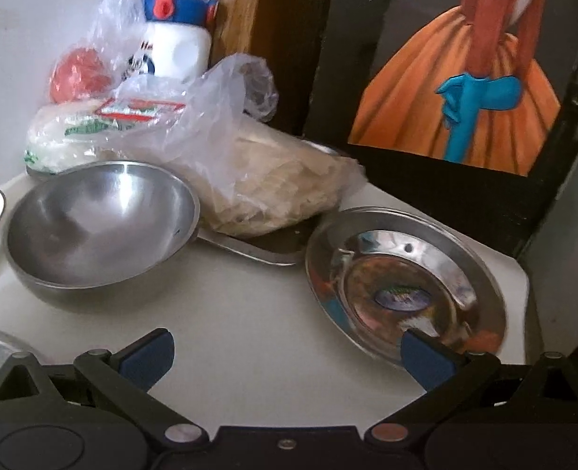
> From the viewpoint of this shot, is the shallow steel plate at 406,285 under 0.1 metres away?
nope
> which of the bag at 79,73 and the deep steel bowl at 100,229 does the camera see from farther away
Reply in plain English.
Of the bag at 79,73 and the deep steel bowl at 100,229, the more remote from the camera is the bag.
> Estimate the true distance between the shallow steel plate at 406,285 and the bag at 79,73. Use meters. Reply in plain English.
The Euclidean distance from the shallow steel plate at 406,285 to the bag at 79,73 measures 0.345 metres.
